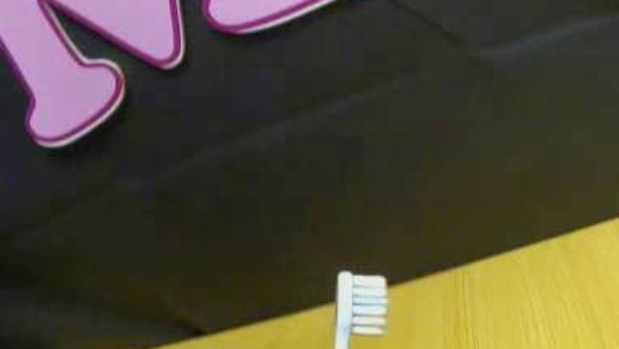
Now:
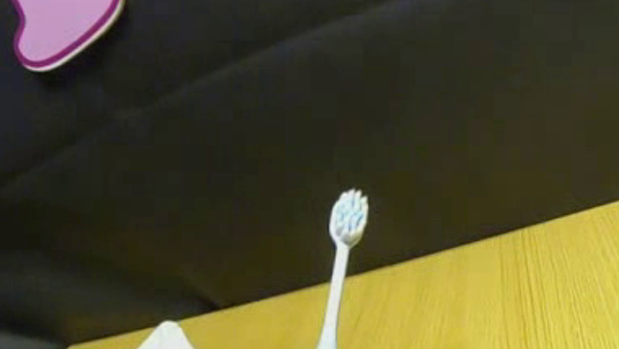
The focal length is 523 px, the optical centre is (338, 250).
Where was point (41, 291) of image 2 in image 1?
[39, 321]
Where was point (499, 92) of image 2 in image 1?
[439, 164]
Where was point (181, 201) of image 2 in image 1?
[174, 250]
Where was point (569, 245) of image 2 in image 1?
[499, 283]
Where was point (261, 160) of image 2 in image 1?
[243, 219]
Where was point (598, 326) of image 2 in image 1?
out of view
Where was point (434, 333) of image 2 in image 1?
out of view
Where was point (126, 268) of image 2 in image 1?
[123, 304]
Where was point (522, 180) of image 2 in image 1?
[459, 230]
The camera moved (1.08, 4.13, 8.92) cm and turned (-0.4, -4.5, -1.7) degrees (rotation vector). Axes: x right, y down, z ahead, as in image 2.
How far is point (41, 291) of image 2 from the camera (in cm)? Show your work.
In image 1: (39, 321)
Lens distortion: too large to triangulate
Estimated depth: about 58.1 cm
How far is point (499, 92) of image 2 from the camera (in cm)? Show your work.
In image 1: (439, 164)
Lens distortion: too large to triangulate
Estimated depth: about 33.6 cm
